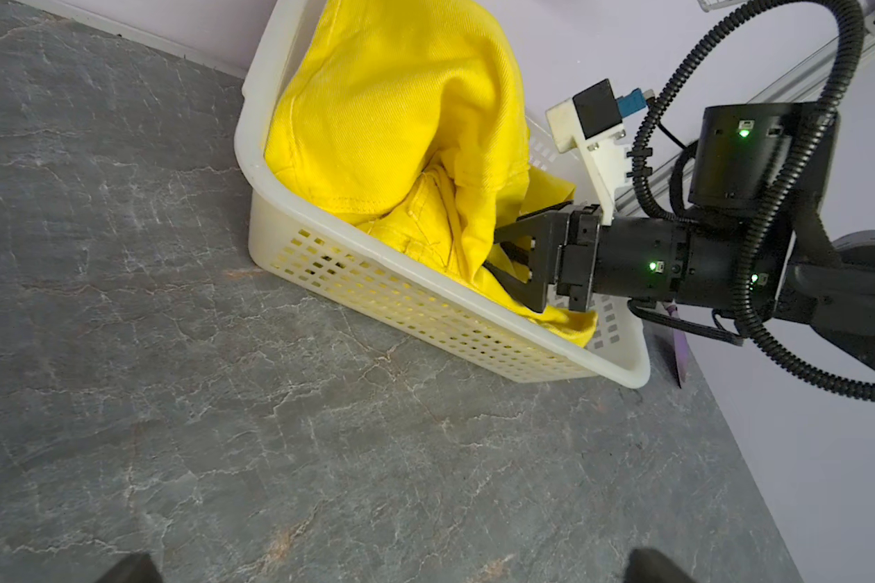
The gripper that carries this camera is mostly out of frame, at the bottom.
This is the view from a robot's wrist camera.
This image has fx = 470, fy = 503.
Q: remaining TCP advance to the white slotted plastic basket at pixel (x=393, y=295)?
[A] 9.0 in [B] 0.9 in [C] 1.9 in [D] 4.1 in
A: A
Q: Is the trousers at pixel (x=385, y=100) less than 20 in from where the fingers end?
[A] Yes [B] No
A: A
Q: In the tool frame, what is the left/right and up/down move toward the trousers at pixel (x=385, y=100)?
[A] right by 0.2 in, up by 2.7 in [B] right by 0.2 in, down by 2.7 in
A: A
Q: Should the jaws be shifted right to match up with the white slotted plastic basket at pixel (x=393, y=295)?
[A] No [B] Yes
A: B
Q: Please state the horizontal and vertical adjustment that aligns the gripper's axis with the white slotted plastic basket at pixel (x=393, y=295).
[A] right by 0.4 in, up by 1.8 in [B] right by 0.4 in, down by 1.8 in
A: B
